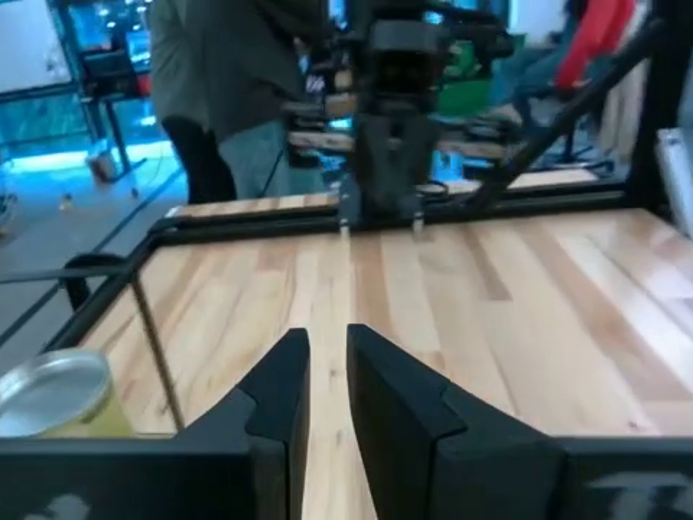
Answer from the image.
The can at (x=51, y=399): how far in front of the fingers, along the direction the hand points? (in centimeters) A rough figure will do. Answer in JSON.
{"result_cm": 10}

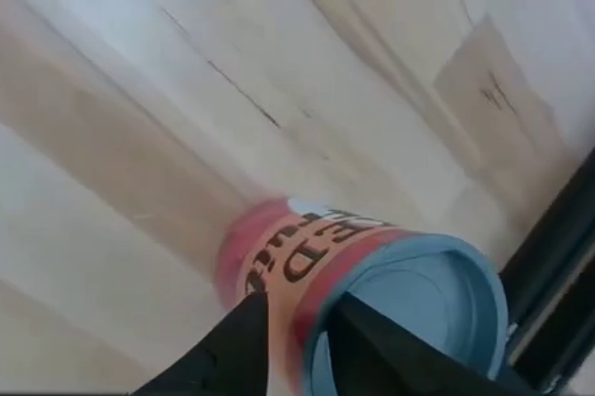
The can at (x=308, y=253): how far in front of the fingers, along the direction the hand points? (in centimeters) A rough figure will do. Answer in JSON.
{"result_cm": 1}

